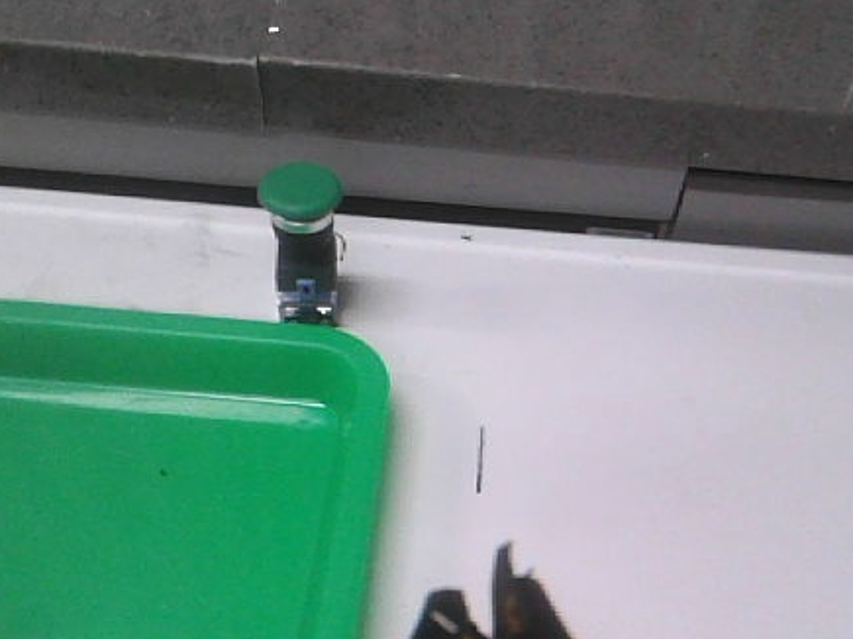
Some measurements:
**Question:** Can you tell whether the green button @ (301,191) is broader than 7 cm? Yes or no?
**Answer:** no

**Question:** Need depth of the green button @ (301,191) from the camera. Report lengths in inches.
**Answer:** Depth: 17.4 in.

